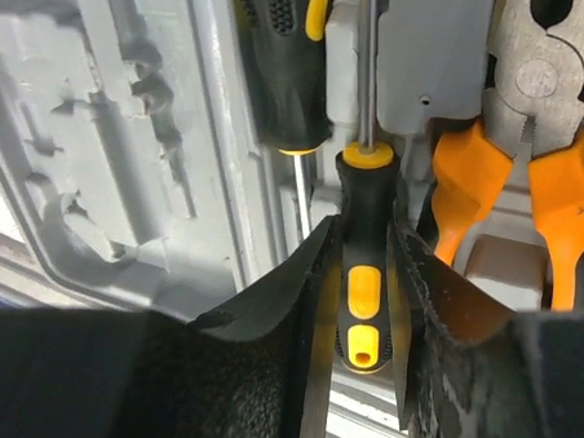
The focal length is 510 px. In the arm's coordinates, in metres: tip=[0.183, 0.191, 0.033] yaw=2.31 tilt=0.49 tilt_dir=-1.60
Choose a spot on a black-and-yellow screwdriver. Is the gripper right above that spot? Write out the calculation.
Black-and-yellow screwdriver: pixel (368, 163)
Where the gripper would land: (363, 226)
Error right in the picture ≈ 0.001 m
Error up in the picture ≈ 0.022 m
Picture right, in the arm's axes = (cos(yaw), sin(yaw)) = (cos(2.31), sin(2.31)) = (-0.674, 0.739)
Picture up, in the arm's axes = (-sin(yaw), cos(yaw)) = (-0.739, -0.674)
Move = error right × picture right + error up × picture up = 0.001 × (-0.674, 0.739) + 0.022 × (-0.739, -0.674) = (-0.017, -0.014) m
Target = tip + move = (0.183, 0.191) + (-0.017, -0.014) = (0.166, 0.177) m
Distance to move = √((-0.017)² + (-0.014)²) = 0.022 m
Lined up (within 0.02 m)? 0.022 ≥ 0.02, so no
